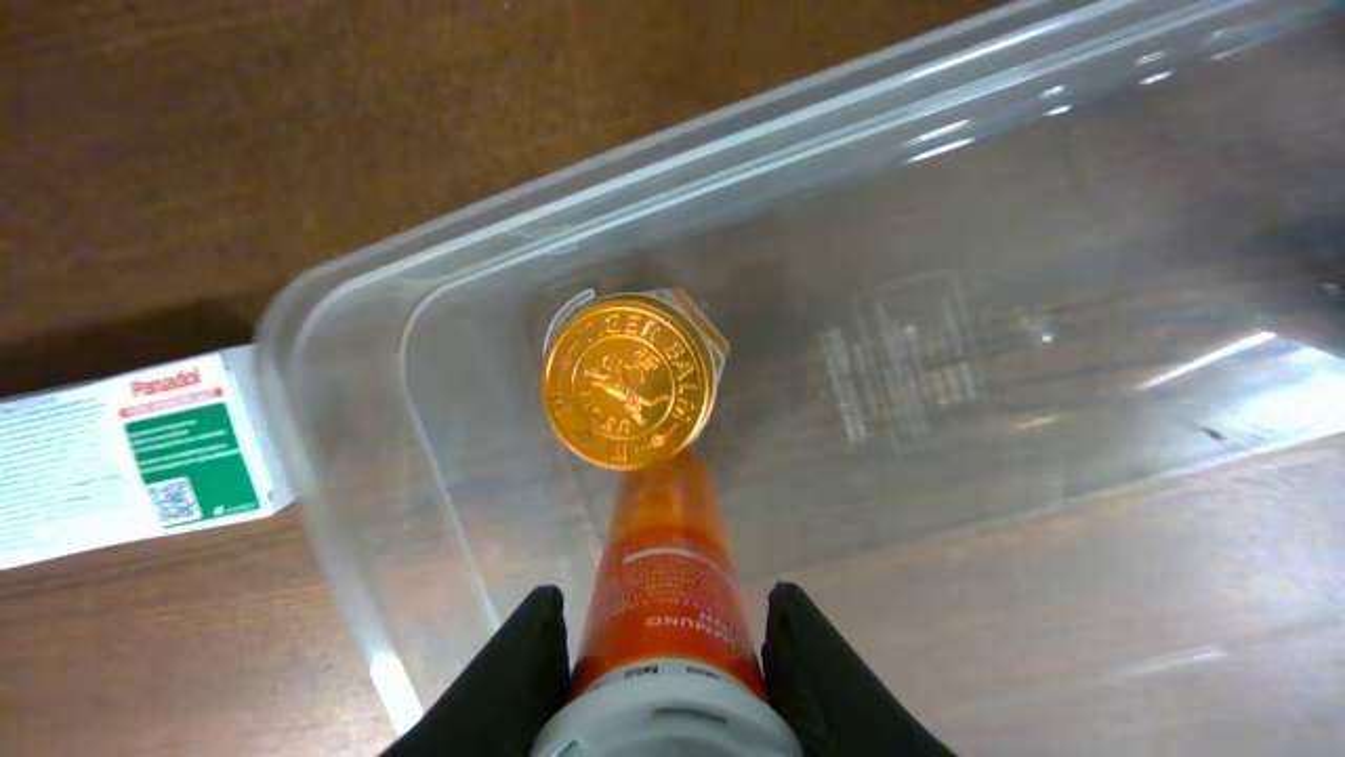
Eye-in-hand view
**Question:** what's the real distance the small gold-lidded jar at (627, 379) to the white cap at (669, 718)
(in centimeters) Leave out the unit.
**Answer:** 9.7

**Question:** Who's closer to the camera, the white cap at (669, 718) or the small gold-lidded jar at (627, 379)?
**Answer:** white cap

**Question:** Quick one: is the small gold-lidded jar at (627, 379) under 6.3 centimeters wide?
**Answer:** Yes.

